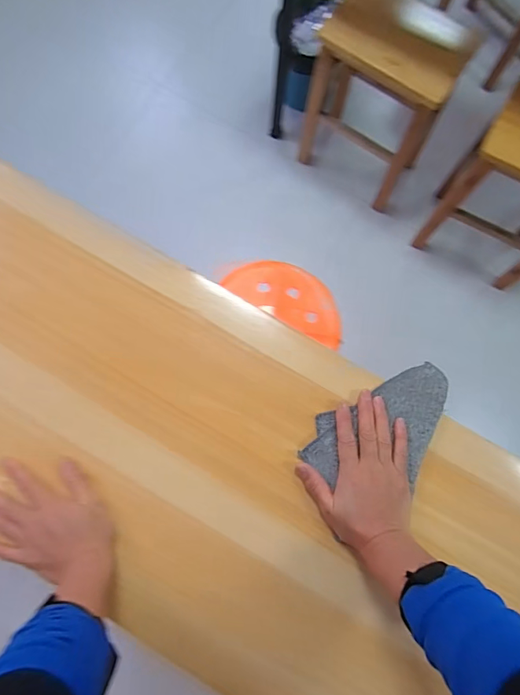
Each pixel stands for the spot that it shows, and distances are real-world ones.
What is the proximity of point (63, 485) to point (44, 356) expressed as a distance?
0.158 meters

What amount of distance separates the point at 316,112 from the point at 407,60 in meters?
0.282

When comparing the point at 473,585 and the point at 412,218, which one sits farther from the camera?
the point at 412,218

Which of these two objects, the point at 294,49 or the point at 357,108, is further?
the point at 357,108

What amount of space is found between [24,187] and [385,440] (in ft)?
1.848

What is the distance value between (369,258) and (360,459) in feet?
3.478

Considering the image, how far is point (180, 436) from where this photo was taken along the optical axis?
531 millimetres

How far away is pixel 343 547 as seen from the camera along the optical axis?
0.484 meters

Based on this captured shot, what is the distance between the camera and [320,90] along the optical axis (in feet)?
3.626

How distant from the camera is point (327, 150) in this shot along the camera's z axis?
4.464 feet

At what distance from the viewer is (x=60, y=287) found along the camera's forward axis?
543mm

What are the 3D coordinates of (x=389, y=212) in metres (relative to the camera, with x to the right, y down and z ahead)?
(0.421, -0.436, 1.367)

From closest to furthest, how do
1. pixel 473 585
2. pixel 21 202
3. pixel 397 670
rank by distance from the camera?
pixel 473 585 < pixel 397 670 < pixel 21 202

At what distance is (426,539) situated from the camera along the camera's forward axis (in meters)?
0.506

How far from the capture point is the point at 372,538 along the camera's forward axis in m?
0.448

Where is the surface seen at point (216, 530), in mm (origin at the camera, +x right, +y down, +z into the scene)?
(-53, 222, 512)

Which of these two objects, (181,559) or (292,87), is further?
(292,87)

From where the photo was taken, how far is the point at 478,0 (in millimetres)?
1492

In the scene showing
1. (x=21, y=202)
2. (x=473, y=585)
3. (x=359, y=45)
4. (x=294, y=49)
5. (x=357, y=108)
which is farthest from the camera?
(x=357, y=108)

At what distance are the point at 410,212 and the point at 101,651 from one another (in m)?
1.377

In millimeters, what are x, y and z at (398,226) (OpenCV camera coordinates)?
(458, -397, 1388)

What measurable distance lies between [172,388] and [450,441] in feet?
1.147

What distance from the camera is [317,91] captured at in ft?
3.638
